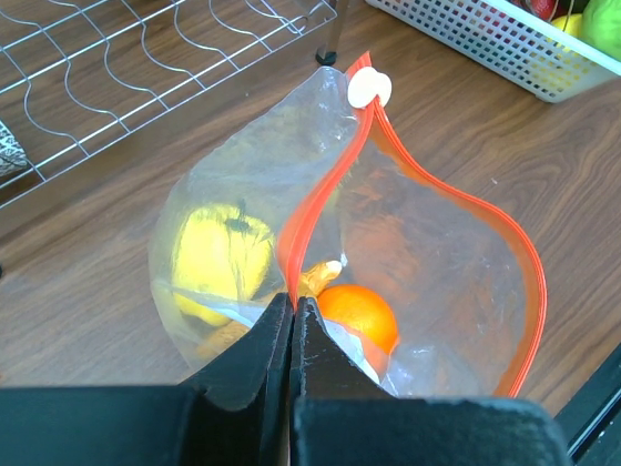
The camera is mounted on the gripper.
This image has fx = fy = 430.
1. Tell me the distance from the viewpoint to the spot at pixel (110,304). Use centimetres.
36.3 cm
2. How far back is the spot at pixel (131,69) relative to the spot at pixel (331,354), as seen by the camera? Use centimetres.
34.0 cm
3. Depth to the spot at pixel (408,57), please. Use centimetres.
50.4 cm
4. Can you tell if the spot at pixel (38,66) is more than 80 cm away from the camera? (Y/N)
N
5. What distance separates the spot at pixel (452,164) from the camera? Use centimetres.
46.4 cm
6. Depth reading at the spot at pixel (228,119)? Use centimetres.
43.9 cm
